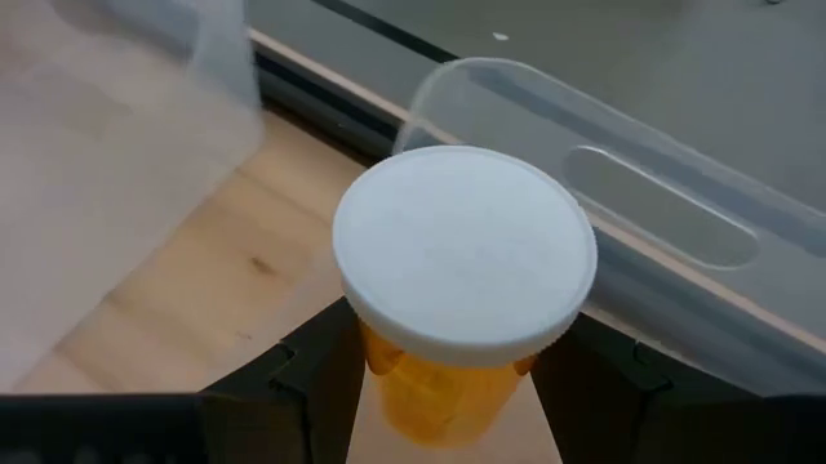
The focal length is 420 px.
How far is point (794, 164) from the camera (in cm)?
137.3
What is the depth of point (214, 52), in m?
0.142
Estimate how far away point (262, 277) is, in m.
0.166
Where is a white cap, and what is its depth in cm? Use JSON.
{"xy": [466, 245], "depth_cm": 7.0}
